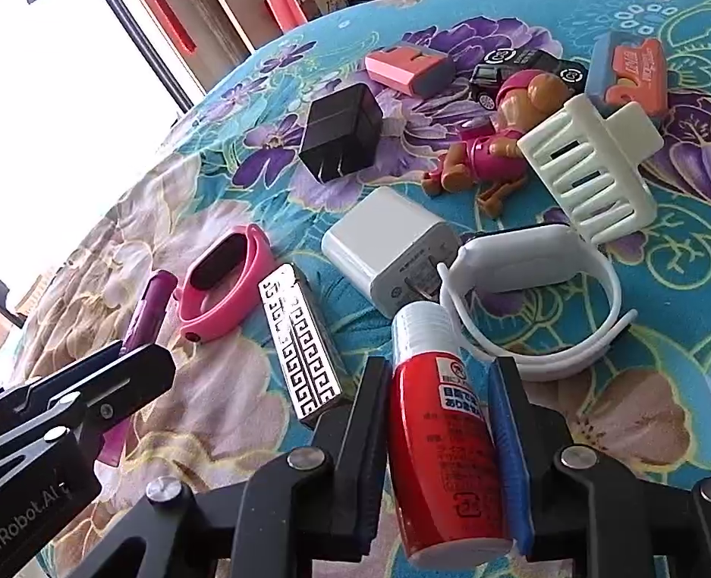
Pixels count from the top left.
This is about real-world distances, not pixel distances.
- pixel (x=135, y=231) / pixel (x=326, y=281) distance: 0.208m
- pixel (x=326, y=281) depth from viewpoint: 0.216m
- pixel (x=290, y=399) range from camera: 0.183m
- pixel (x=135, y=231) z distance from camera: 0.339m
